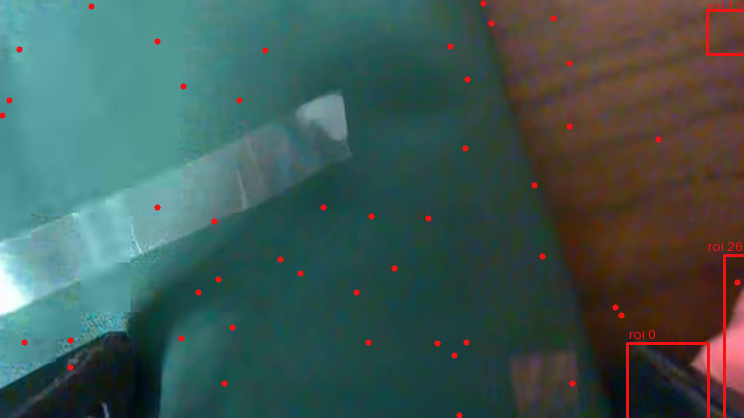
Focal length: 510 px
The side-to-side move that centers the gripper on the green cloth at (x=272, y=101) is 20 millimeters left.
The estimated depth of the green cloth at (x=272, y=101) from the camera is 97 millimeters.
